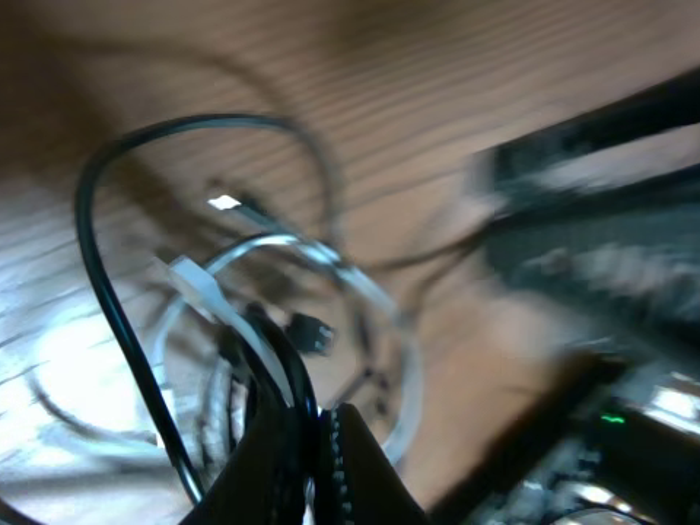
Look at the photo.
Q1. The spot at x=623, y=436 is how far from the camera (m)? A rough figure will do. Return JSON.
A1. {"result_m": 0.33}

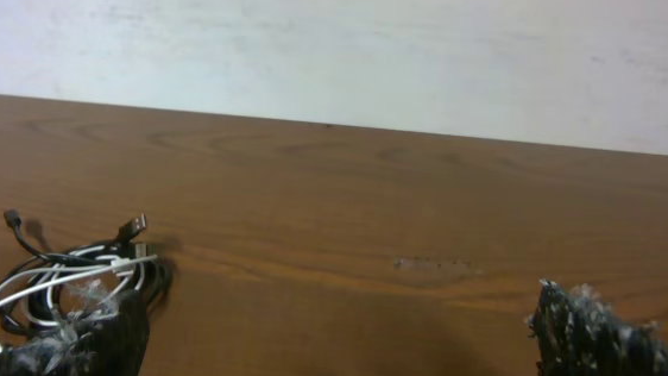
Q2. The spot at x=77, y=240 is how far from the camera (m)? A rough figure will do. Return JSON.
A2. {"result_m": 0.36}

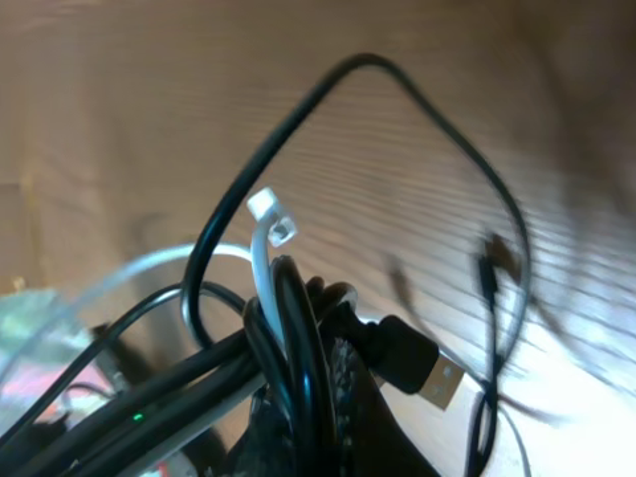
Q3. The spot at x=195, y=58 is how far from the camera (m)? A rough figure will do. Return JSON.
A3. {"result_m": 0.30}

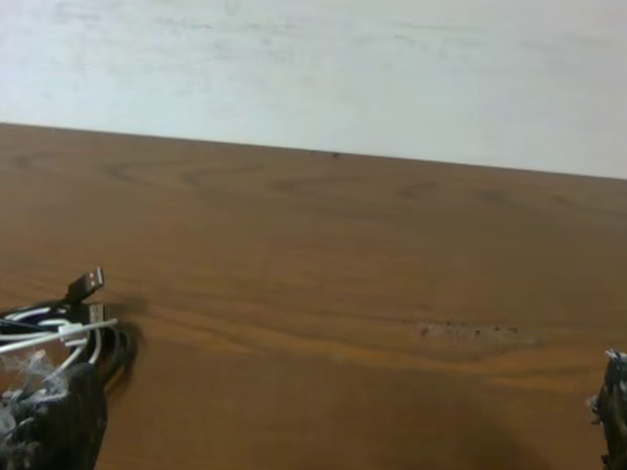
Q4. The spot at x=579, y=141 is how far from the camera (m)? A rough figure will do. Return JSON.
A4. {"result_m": 0.56}

